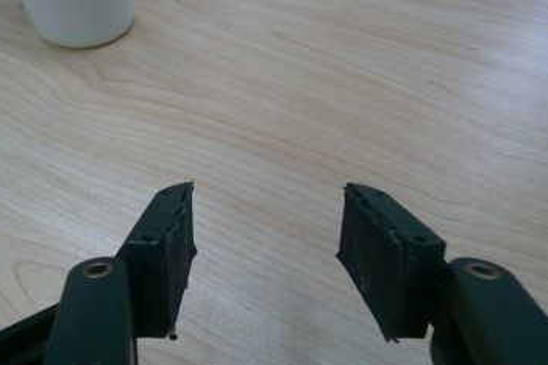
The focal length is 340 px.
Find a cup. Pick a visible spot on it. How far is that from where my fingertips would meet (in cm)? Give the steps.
Where the fingertips would meet: at (266, 206), depth ≈ 11.2 cm
Cup: at (78, 24), depth ≈ 22.4 cm
Forward = object depth − fingertip depth = 22.4 − 11.2 = 11.2 cm
Right of the fingertips ≈ -11.6 cm
Down from the fingertips ≈ -11.5 cm
Distance = √(forward² + right² + down²) = √(11.2² + (-11.6)² + (-11.5)²) = 19.8 cm
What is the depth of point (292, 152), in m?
0.187
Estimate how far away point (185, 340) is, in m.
0.129
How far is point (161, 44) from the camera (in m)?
0.245
